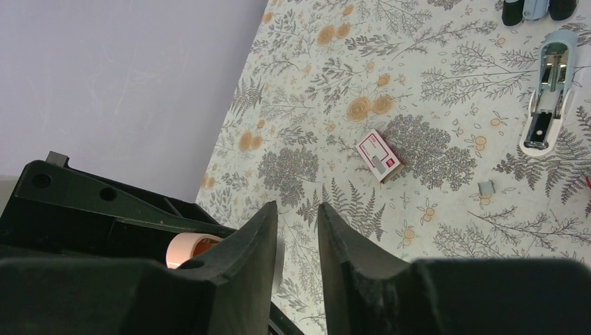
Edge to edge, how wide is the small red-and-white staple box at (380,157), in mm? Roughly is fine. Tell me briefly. The estimated width of the small red-and-white staple box at (380,157) is 37 mm.
